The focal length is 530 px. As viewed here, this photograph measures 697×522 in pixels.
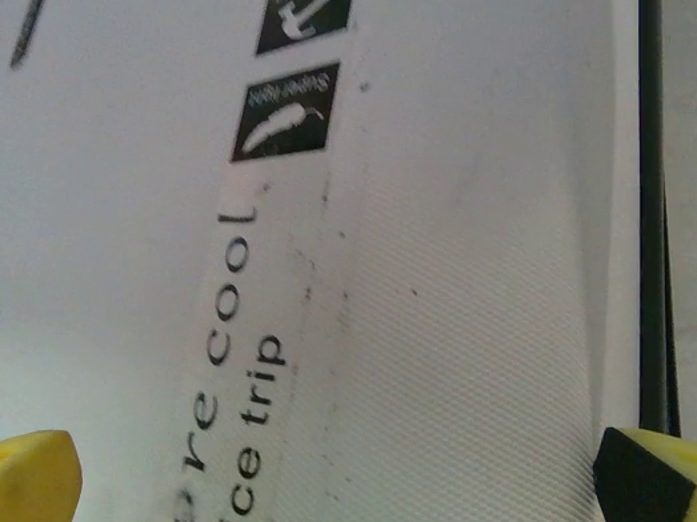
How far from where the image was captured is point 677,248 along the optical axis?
264mm

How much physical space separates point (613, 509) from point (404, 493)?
1.40 inches

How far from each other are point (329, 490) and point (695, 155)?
10.62 inches

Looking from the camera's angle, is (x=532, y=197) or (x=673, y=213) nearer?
(x=532, y=197)

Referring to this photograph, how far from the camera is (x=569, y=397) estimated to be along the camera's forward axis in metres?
0.095

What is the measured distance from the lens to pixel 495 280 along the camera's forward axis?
10.2 cm

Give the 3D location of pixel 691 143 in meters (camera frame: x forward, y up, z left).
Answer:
(0.276, 0.061, -0.178)

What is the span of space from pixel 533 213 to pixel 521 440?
0.043 meters

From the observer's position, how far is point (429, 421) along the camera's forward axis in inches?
3.88

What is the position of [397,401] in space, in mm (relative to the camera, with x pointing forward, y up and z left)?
(101, -27, -9)

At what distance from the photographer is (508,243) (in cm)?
10.3

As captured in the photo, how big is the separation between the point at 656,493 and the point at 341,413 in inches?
2.10

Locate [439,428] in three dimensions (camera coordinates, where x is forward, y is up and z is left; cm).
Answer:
(9.8, -3.1, -1.7)

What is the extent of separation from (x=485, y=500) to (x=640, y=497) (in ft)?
0.080

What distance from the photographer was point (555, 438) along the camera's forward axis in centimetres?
9.4

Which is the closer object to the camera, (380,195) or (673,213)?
(380,195)

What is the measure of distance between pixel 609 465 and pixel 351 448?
4.6cm

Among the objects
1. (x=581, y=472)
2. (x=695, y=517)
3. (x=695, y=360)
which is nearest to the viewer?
(x=695, y=517)

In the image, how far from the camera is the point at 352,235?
0.367 feet

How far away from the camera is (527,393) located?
96 mm

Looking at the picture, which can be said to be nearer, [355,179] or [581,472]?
[581,472]

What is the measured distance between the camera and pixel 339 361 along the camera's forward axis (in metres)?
0.106

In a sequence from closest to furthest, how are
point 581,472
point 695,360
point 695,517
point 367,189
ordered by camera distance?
point 695,517
point 581,472
point 367,189
point 695,360
